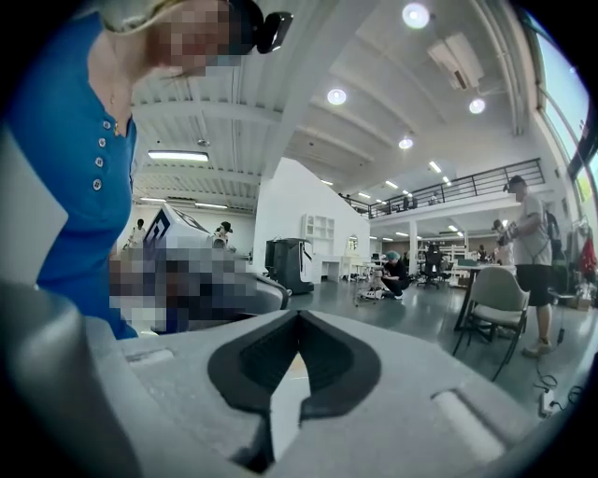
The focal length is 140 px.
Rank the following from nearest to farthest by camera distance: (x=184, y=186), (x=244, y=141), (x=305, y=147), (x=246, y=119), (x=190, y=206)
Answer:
(x=246, y=119) < (x=244, y=141) < (x=184, y=186) < (x=190, y=206) < (x=305, y=147)

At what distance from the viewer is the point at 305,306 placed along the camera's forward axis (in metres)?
2.034

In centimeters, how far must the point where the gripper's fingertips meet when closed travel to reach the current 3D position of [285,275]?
244.9

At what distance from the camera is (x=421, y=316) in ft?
4.946

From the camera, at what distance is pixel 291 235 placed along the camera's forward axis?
3.822 m

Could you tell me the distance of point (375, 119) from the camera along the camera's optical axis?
13.734 feet

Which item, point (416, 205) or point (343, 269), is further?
point (416, 205)

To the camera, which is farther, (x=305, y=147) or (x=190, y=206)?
(x=305, y=147)

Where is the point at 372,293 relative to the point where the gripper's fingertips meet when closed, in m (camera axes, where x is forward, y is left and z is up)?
(2.294, -1.354, -0.954)

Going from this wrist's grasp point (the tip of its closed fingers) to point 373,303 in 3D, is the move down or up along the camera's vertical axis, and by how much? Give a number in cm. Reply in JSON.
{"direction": "down", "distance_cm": 106.6}

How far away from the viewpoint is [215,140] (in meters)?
1.888

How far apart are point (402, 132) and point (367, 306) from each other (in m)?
6.982

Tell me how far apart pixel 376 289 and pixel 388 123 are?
636.1 centimetres

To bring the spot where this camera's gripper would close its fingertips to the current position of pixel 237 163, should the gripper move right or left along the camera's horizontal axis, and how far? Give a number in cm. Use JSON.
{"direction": "left", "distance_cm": 136.5}

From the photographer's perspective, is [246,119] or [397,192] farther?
[397,192]

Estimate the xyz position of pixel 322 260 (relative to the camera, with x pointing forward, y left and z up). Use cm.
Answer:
(372.5, -58.6, -52.8)

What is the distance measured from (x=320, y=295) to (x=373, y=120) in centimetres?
665.3

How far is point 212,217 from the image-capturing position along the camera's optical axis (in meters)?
4.689

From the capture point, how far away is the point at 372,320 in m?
1.582

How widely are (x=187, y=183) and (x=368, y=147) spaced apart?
7.843 metres

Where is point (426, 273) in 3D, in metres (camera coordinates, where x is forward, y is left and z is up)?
(2.960, -3.339, -0.870)

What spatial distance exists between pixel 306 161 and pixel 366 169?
3453 millimetres

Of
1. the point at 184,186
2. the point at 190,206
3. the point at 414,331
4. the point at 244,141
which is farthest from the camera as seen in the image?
the point at 190,206

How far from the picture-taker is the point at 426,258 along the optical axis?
117.37 inches

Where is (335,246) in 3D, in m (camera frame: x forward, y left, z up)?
(4.409, -1.115, -0.209)

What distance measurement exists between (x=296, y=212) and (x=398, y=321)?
3.373m

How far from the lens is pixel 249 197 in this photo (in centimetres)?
461.8
